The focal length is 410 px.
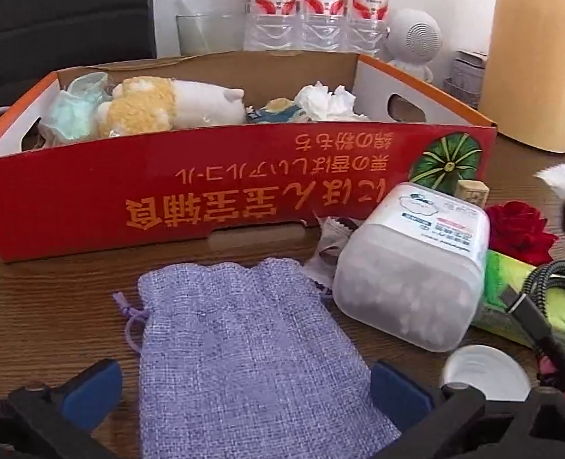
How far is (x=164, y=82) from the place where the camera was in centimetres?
33.3

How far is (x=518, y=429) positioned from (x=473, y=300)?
90mm

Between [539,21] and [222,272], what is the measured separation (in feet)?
1.513

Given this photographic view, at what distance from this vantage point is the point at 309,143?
0.214 meters

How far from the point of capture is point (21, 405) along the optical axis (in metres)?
0.072

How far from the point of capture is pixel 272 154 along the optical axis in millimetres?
212

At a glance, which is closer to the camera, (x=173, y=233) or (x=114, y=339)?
(x=114, y=339)

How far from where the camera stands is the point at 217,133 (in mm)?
196

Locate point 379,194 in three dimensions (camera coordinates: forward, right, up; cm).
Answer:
(24.7, 6.0, 2.2)

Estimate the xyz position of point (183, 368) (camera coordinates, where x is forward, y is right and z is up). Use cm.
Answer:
(14.9, -3.8, -5.4)

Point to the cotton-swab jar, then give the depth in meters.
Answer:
[411, 274], 0.160 meters

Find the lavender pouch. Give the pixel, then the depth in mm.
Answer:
[248, 360], 152 mm

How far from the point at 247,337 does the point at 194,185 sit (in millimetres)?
90

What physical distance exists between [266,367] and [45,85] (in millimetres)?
316

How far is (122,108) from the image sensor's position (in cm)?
28.6

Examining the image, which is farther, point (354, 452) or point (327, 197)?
point (327, 197)

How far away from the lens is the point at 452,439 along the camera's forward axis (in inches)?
2.76

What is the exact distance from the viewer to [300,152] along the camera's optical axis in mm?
216

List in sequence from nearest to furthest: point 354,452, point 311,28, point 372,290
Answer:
point 354,452 < point 372,290 < point 311,28
